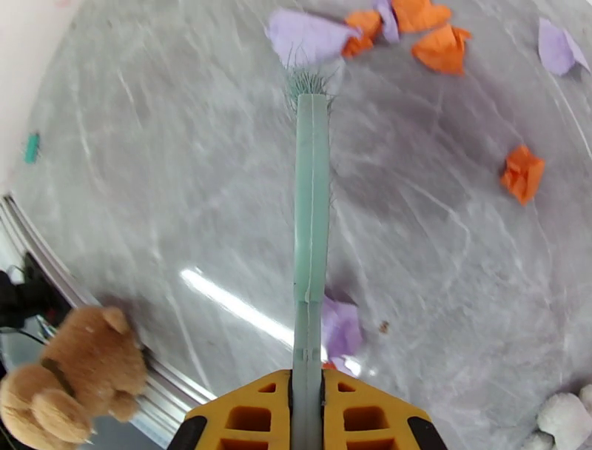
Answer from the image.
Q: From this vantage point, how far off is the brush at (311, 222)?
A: 3.3 in
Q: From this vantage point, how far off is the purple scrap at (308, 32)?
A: 10.5 in
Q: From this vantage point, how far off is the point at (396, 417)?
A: 2.4 in
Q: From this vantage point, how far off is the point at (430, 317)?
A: 10.1 in
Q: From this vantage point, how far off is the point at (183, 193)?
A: 11.9 in
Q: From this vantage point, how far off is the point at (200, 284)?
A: 11.9 in
